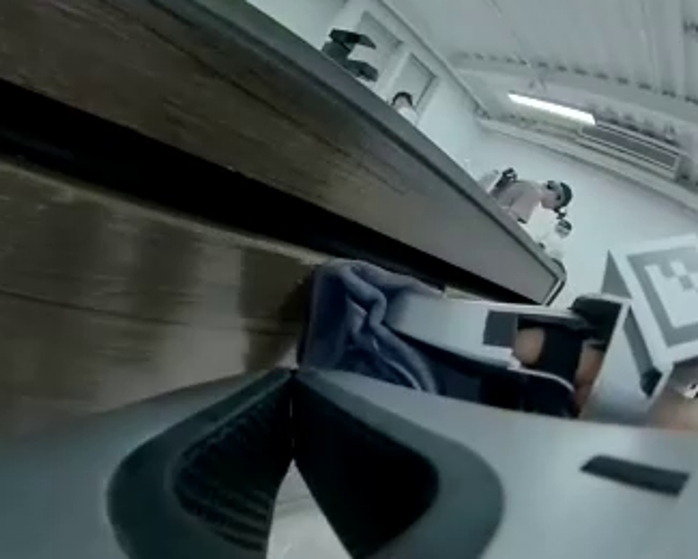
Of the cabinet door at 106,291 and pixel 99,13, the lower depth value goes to pixel 99,13.
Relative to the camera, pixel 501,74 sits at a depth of 352.7 cm.
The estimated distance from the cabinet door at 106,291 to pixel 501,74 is 473.2 cm.
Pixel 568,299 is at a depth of 407.0 cm.
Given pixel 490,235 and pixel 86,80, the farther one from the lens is pixel 490,235.
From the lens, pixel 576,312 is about 16.0 cm away.
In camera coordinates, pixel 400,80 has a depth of 396.9 cm.
